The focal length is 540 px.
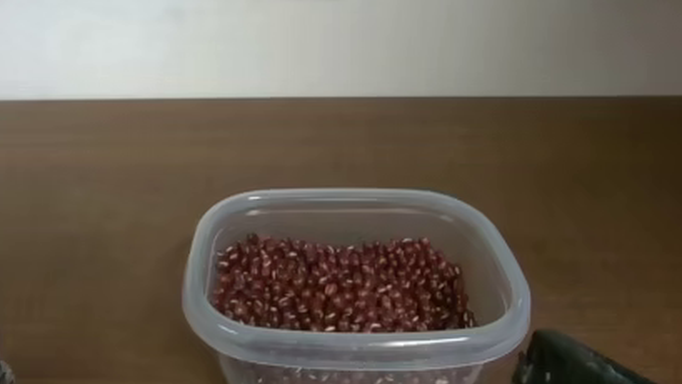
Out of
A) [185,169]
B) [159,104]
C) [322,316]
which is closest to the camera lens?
[322,316]

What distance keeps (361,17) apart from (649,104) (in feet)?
1.13

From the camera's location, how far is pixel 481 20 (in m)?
0.60

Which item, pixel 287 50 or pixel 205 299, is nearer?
pixel 205 299

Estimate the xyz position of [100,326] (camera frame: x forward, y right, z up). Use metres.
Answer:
(0.319, -0.146, -0.082)

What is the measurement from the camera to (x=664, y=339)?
0.35 meters

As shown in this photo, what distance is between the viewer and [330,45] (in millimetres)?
596

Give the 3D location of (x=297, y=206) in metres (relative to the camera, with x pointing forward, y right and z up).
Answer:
(0.319, -0.026, -0.008)

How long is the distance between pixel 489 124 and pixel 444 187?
0.15 meters

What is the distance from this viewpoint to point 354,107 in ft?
2.00

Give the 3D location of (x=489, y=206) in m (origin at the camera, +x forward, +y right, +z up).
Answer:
(0.458, 0.117, -0.010)

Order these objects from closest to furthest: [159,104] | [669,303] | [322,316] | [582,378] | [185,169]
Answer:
[582,378] → [322,316] → [669,303] → [185,169] → [159,104]

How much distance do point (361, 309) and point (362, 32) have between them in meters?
0.39

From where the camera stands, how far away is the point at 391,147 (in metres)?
0.53

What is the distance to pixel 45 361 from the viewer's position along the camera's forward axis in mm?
293

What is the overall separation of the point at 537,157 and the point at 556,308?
0.20 metres

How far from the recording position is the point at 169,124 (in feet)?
1.80

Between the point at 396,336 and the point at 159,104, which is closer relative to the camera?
the point at 396,336

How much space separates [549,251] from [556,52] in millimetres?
310

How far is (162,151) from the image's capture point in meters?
0.50

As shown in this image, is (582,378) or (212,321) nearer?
(582,378)

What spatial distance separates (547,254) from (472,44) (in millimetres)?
291

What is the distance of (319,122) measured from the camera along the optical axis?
571mm
